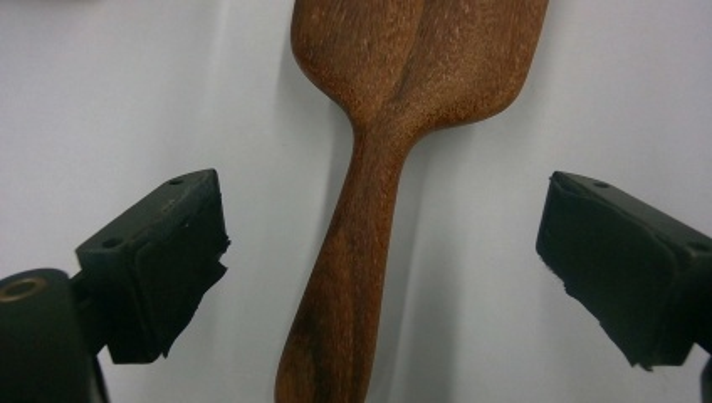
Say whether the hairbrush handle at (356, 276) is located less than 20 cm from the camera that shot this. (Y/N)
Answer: Y
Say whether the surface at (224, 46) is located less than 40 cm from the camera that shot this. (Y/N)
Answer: Y
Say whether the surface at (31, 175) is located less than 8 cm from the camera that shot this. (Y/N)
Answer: N
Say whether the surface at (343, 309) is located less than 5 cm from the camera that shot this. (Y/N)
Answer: N
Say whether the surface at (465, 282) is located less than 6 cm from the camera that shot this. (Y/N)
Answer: N
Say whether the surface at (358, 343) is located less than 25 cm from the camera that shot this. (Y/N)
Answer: Y
